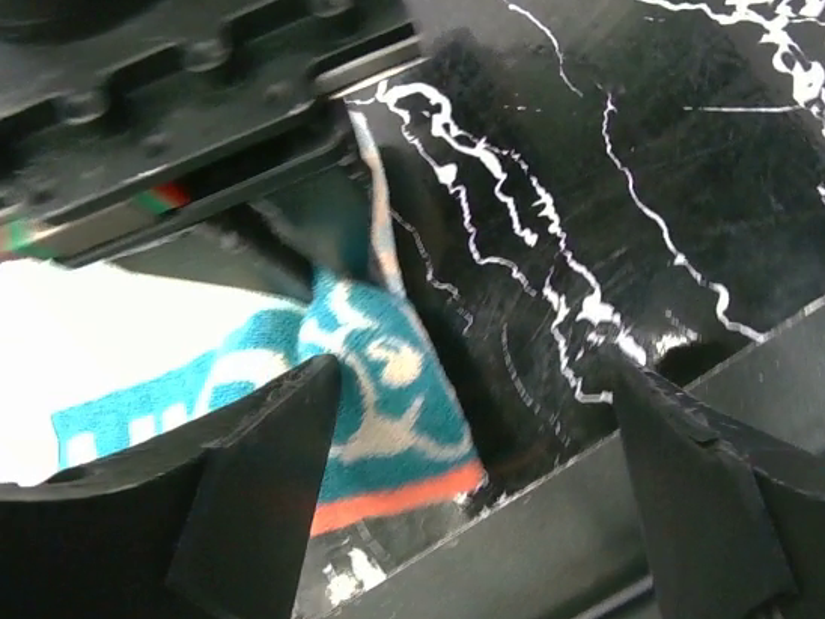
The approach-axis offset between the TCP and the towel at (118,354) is 2.2 in.
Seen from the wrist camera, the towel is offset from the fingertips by 5.9 in left.
